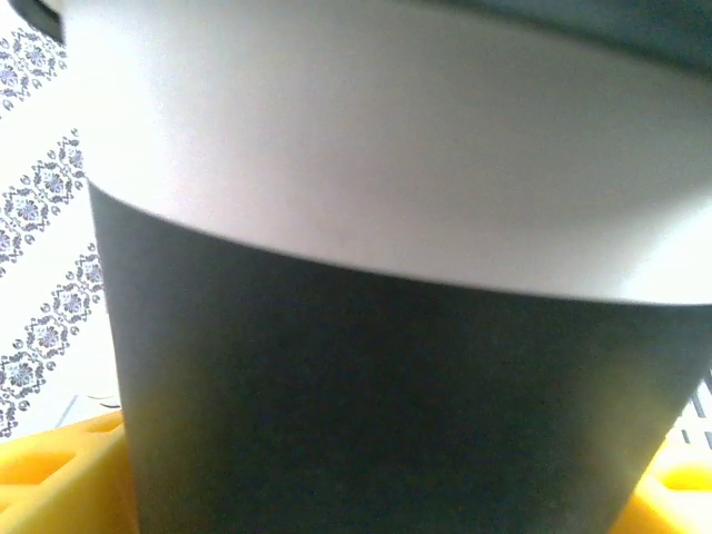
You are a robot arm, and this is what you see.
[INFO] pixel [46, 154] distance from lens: 621 millimeters.
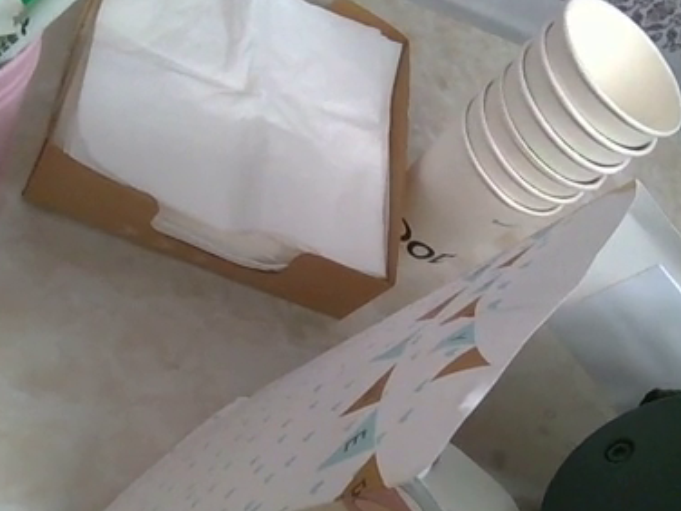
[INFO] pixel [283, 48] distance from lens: 465 millimeters.
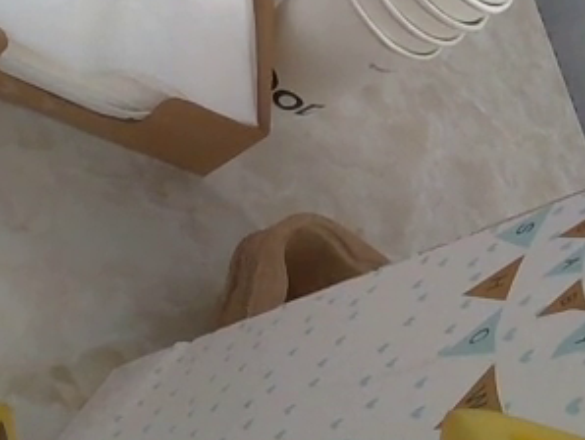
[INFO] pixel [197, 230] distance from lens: 426 millimeters.
